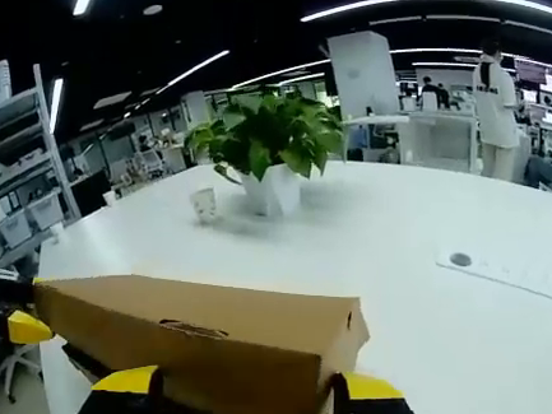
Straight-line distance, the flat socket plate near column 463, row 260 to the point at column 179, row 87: 6.66m.
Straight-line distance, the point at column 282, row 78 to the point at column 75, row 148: 5.01m.
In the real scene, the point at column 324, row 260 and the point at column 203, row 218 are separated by 0.39m, point to point.
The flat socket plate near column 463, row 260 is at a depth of 0.37m.
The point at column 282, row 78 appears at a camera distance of 5.82m.
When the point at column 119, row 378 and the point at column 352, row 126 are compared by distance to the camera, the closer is the point at column 119, row 378.
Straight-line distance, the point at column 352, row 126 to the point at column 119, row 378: 4.59m.
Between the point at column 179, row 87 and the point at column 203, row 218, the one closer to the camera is the point at column 203, row 218.
